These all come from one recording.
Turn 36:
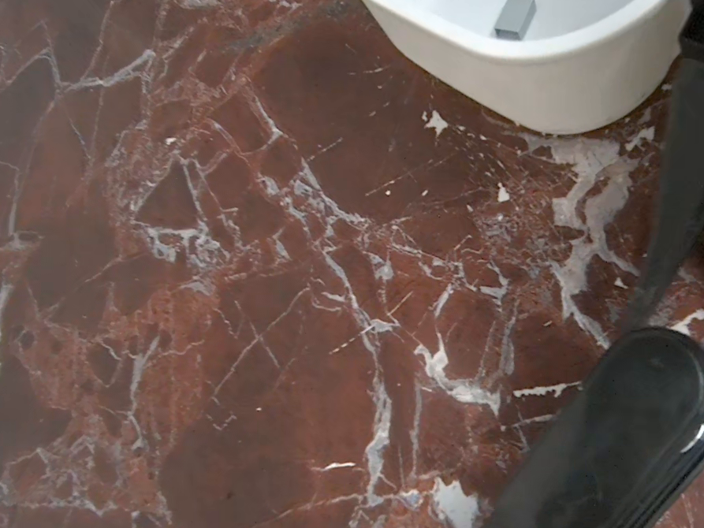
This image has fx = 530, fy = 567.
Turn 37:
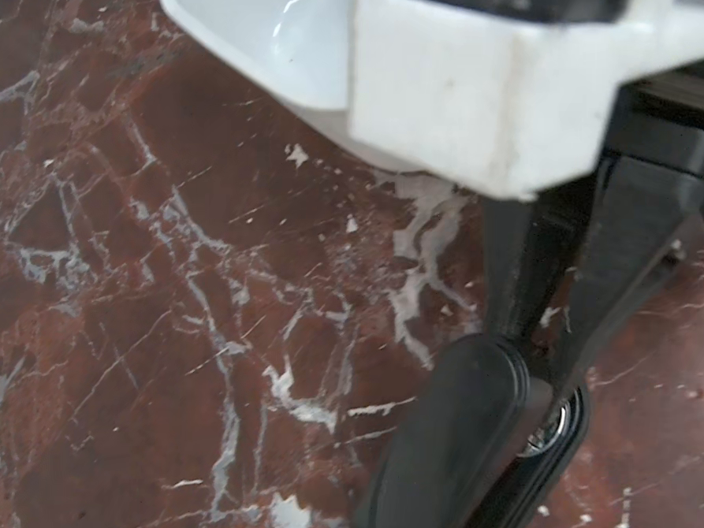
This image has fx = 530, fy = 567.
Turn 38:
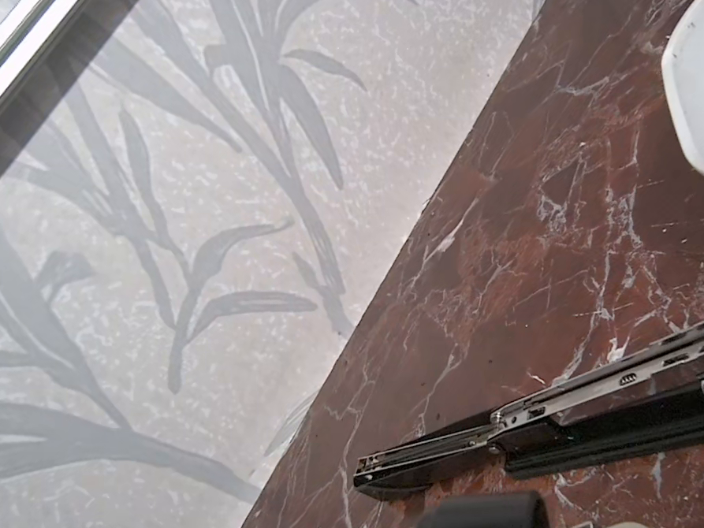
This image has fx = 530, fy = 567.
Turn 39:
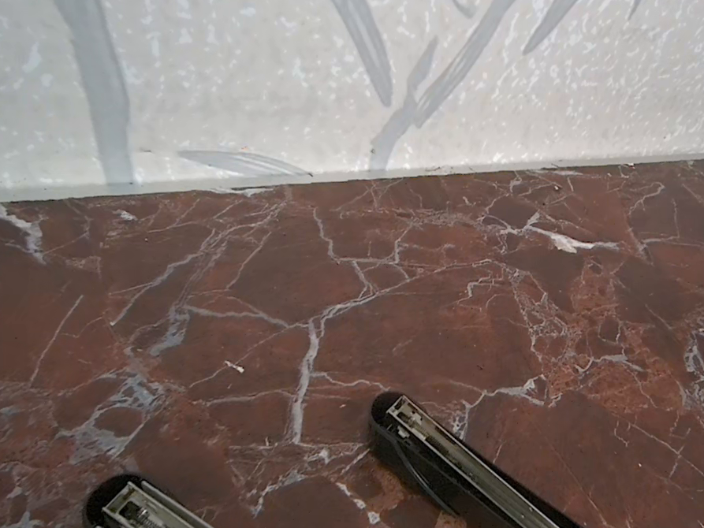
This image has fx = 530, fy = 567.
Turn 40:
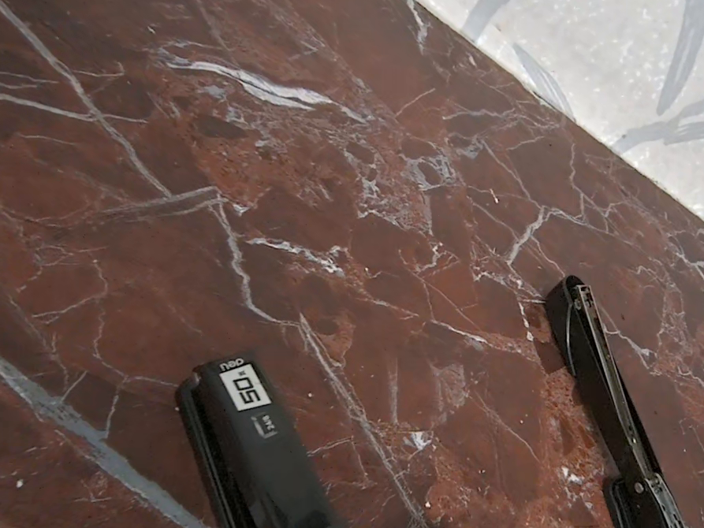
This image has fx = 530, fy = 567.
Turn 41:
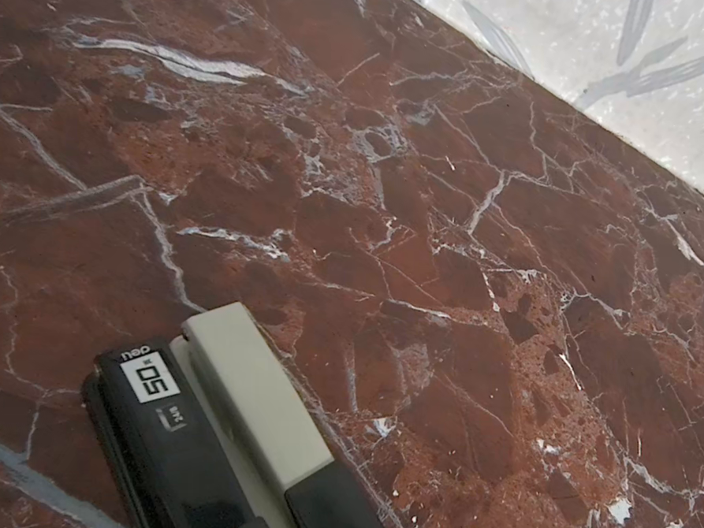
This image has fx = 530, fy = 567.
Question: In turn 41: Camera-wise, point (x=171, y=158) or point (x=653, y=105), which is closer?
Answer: point (x=171, y=158)

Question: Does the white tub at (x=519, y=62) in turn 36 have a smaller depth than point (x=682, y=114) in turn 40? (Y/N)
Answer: Y.

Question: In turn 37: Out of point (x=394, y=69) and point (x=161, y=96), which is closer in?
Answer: point (x=394, y=69)

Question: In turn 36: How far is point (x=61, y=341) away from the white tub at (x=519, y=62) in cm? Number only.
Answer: 28.3

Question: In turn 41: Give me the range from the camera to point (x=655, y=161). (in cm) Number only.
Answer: 54.1

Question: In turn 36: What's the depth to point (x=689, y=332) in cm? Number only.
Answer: 16.6

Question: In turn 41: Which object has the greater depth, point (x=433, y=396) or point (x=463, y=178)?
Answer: point (x=463, y=178)

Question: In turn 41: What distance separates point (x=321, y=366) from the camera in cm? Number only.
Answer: 28.4

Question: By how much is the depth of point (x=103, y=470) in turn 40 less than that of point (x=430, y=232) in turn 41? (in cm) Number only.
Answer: 12.8

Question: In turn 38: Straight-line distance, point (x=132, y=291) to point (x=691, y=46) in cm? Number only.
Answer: 53.6

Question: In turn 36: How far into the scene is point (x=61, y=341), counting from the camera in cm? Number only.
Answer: 32.8

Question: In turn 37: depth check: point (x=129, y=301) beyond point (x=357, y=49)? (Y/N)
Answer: Y.

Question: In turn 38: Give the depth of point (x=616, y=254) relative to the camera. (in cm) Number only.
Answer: 31.9

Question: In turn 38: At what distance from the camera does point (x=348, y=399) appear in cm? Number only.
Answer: 53.2

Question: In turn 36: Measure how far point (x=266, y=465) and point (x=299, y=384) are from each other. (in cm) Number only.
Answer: 3.5

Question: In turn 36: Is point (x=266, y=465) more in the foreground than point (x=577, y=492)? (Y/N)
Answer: N.

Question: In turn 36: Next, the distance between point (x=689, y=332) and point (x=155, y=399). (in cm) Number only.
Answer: 24.3

